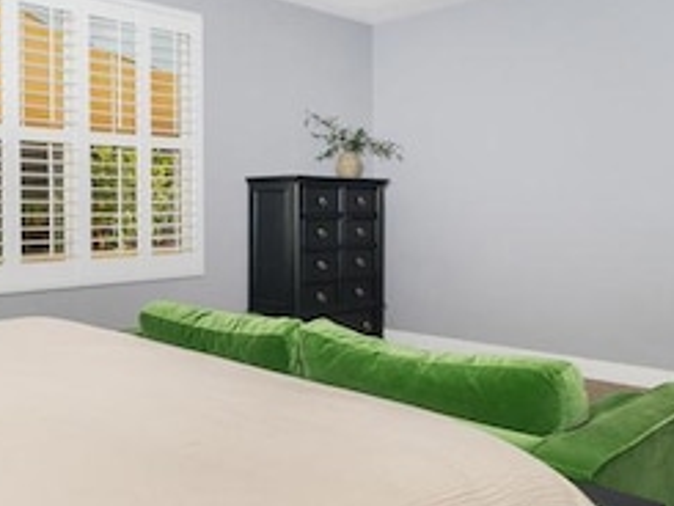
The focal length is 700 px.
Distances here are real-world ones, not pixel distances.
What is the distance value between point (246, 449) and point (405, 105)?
5.07 m

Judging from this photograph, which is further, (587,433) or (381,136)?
(381,136)

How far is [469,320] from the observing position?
5798mm

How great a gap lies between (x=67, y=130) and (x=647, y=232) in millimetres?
3709

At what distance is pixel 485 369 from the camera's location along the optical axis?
1.72 m

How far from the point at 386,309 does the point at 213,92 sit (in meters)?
2.47

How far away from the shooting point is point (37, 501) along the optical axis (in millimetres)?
981

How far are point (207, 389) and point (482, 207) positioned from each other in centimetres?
435

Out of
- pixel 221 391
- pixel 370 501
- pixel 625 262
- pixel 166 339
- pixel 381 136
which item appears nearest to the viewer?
pixel 370 501

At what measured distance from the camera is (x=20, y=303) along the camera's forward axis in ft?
12.0

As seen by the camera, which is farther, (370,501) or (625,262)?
(625,262)

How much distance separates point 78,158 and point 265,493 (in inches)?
131

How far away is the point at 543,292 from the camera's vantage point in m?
5.45

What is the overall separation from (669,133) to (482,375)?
3.75 m

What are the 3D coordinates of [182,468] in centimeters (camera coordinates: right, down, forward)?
(-26, 36, 115)

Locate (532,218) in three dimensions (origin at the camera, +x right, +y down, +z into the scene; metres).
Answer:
(1.31, -0.26, 5.47)

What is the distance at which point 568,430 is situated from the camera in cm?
169

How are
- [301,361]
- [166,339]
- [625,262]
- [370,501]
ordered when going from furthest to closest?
[625,262] → [166,339] → [301,361] → [370,501]

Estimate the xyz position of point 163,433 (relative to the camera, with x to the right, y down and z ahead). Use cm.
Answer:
(-34, 34, 131)

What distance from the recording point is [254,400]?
5.01 feet

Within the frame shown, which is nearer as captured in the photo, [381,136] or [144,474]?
[144,474]

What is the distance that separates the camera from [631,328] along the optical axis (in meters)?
5.11

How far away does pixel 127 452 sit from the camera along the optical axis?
120 centimetres
